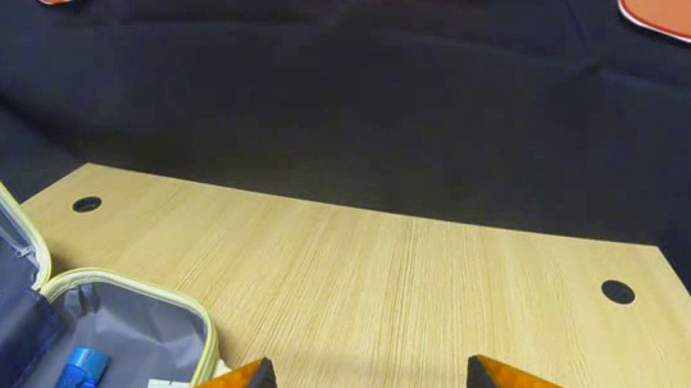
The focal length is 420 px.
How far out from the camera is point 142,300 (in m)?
0.363

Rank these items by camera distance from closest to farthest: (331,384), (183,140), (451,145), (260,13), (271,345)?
(331,384) → (271,345) → (260,13) → (451,145) → (183,140)

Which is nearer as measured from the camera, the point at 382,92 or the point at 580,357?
the point at 580,357

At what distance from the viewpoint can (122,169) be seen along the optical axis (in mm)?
708

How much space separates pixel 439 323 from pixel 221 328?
0.798 ft

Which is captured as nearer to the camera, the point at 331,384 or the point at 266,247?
the point at 331,384

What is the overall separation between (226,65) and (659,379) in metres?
0.718

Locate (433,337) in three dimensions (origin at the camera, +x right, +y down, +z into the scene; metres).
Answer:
(0.095, 0.179, 0.418)

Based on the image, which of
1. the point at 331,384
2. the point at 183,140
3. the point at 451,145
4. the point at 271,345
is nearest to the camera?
the point at 331,384

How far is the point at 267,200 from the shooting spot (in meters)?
0.659

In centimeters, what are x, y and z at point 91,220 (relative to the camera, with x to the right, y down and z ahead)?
(-40.7, 4.9, 56.7)

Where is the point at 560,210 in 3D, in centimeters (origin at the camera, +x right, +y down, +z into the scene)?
(32.0, 2.8, 55.2)

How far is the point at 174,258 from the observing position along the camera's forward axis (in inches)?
20.13

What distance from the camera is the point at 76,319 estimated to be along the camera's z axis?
0.363 m

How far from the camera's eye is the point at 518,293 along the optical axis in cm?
48.3

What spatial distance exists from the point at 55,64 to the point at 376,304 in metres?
0.706

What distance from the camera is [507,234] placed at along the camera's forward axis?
602mm

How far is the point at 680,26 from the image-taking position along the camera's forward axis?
33.4cm

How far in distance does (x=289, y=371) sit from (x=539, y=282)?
13.87 inches

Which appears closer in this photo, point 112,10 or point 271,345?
point 271,345

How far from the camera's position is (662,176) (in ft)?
1.533

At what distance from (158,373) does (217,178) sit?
39.3 centimetres

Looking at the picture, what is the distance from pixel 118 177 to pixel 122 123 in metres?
0.133
